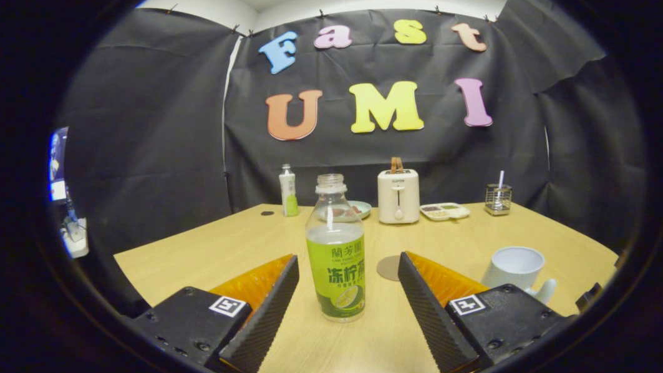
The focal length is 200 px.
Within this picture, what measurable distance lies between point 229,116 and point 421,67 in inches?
41.55

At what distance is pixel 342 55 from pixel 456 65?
0.600 m

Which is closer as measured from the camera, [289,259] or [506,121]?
[289,259]

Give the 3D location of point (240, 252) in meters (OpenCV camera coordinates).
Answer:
(-0.206, 0.171, 0.394)

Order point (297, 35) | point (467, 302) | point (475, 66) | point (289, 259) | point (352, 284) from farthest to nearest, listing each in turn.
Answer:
point (297, 35) > point (475, 66) > point (352, 284) > point (289, 259) > point (467, 302)

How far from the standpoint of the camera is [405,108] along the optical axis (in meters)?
0.791

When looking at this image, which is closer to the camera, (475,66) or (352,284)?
(352,284)

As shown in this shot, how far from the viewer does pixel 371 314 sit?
199mm

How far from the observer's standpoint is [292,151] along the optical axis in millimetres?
930

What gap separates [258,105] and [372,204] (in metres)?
0.825

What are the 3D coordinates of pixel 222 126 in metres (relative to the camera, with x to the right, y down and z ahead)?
(-0.609, -0.363, 0.946)

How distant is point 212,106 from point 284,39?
2.089 ft

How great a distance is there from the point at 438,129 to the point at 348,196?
1.751 feet

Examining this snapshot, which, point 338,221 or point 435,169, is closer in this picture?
point 338,221

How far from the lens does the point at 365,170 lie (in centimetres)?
85.7

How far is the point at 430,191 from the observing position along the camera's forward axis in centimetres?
80.0

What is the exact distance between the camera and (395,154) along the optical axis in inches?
32.32

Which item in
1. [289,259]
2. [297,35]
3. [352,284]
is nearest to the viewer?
[289,259]

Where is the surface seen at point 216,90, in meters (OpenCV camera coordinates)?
(-0.668, -0.598, 0.858)

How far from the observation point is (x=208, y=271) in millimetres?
292

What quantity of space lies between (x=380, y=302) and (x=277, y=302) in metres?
0.193

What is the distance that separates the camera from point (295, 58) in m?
0.894

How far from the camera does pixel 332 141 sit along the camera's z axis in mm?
888
